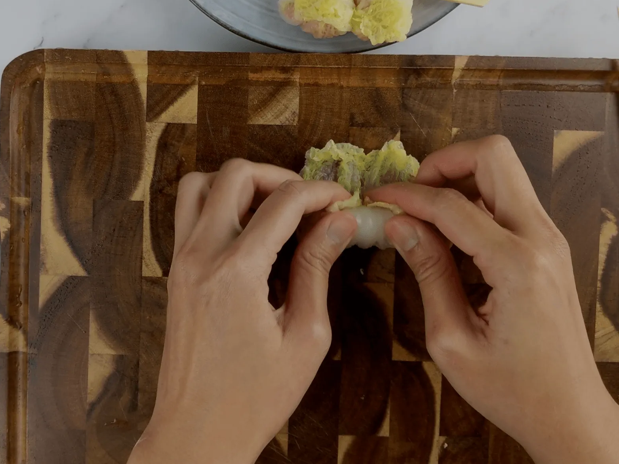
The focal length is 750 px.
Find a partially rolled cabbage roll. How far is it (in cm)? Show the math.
Pixel: (361, 180)
Endpoints: (331, 140), (391, 246)
Apparent span = √((391 - 331)² + (246 - 140)²) = 122 px
Real span ≈ 6.7 cm
Distance = focal length × real span / apparent span = 750 × 6.7 / 122 = 41.2 cm
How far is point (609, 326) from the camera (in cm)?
42.3
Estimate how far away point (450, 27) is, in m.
0.445
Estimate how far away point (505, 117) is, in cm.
41.8
